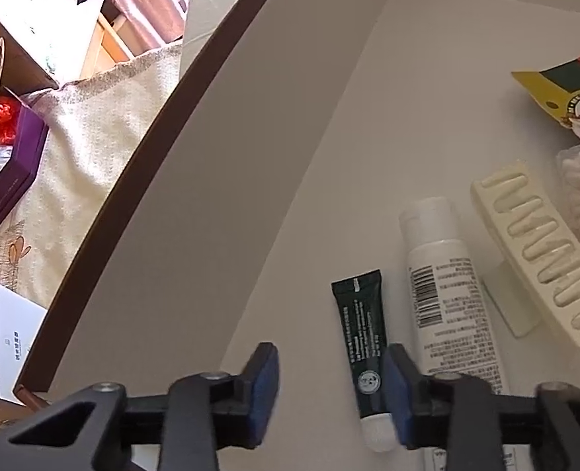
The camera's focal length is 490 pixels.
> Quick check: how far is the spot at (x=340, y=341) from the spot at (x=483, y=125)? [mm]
Approx. 146 millimetres.
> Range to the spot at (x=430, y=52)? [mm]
Approx. 296 millimetres.
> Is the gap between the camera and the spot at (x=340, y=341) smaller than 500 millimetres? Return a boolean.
True
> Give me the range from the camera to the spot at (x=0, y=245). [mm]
Approx. 758 millimetres.
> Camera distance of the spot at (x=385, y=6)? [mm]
Approx. 326 millimetres.
